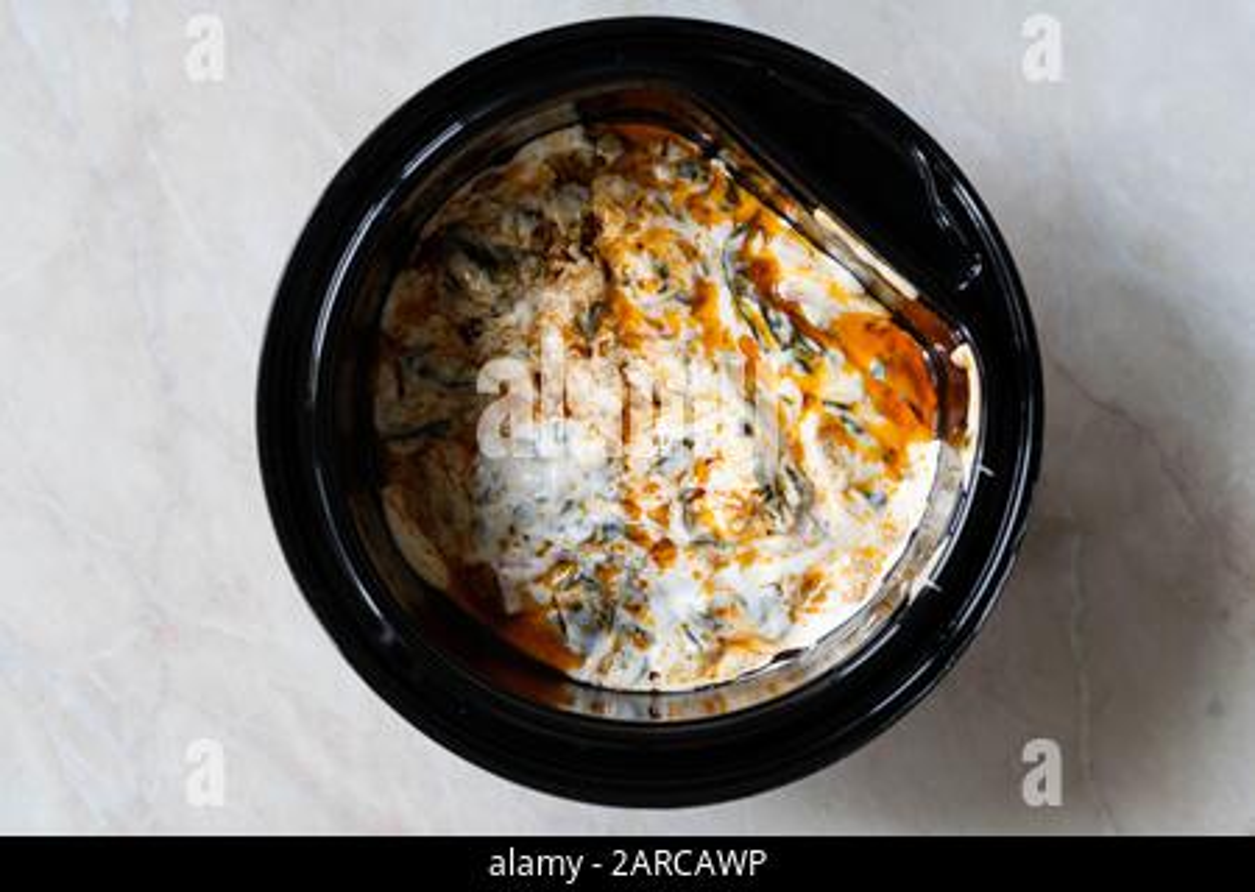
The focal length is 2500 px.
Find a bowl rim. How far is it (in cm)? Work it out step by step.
Location: (536, 726)
Opposite edges: (319, 202), (821, 765)
Apparent span = sqrt((821 - 319)^2 + (765 - 202)^2) = 754 px
True span ≈ 12.2 cm
Distance from the camera = focal length * true span / apparent span = 2500 * 12.2 / 754 = 40.5 cm
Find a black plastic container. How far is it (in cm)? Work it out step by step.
Location: (815, 188)
Opposite edges: (481, 762), (821, 59)
Apparent span = sqrt((821 - 481)^2 + (762 - 59)^2) = 781 px
True span ≈ 12.7 cm
Distance from the camera = focal length * true span / apparent span = 2500 * 12.7 / 781 = 40.7 cm
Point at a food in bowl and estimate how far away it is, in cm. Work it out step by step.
Location: (642, 413)
Opposite edges: (430, 218), (860, 609)
Apparent span = sqrt((860 - 430)^2 + (609 - 218)^2) = 581 px
True span ≈ 10.0 cm
Distance from the camera = focal length * true span / apparent span = 2500 * 10.0 / 581 = 43.0 cm
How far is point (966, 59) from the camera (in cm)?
46.0
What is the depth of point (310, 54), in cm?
46.0
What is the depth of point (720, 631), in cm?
42.7
